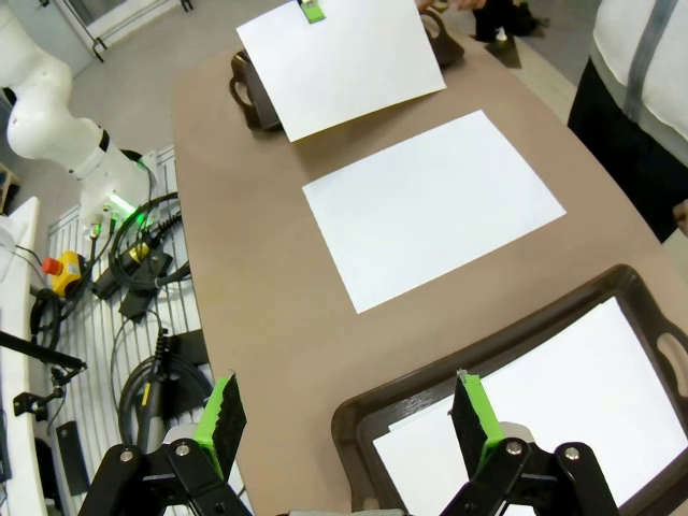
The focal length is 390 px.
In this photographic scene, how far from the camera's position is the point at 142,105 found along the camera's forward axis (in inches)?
92.90

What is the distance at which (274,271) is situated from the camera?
49.3cm

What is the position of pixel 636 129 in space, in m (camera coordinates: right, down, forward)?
(0.493, -0.239, 0.498)

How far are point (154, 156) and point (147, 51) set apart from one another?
291.7 centimetres

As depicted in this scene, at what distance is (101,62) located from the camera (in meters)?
3.06

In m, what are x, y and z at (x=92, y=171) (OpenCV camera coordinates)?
(-0.521, -0.201, 0.656)

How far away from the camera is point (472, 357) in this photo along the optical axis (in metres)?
0.38

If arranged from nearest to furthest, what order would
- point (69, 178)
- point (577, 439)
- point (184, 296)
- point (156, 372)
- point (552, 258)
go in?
point (577, 439)
point (552, 258)
point (156, 372)
point (184, 296)
point (69, 178)

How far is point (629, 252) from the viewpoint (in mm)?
401

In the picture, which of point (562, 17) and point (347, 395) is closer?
point (347, 395)

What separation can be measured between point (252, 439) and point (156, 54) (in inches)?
135.90

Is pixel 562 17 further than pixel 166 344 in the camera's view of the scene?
Yes

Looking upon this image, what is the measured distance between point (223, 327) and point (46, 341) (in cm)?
57.7

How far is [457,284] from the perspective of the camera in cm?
43.5

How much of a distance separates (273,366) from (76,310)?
598mm

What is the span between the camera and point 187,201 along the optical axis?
58.4 centimetres

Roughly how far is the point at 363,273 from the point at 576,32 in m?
2.44

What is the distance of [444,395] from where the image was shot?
381mm

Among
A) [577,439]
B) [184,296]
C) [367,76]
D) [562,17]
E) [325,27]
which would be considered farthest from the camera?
[562,17]

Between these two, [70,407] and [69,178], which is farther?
[69,178]

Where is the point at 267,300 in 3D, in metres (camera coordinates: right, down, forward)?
(-0.101, 0.039, 0.479)

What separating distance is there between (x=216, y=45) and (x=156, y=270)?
8.328 ft

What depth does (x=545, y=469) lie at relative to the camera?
8.3 cm
